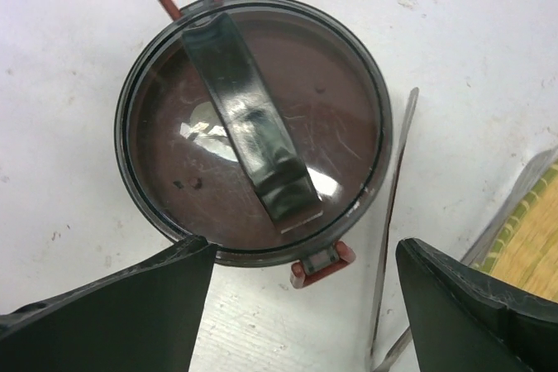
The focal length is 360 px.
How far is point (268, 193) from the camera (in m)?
0.149
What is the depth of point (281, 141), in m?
0.145
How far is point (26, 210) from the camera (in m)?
0.361
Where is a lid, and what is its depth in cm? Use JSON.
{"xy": [253, 113], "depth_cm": 14.6}
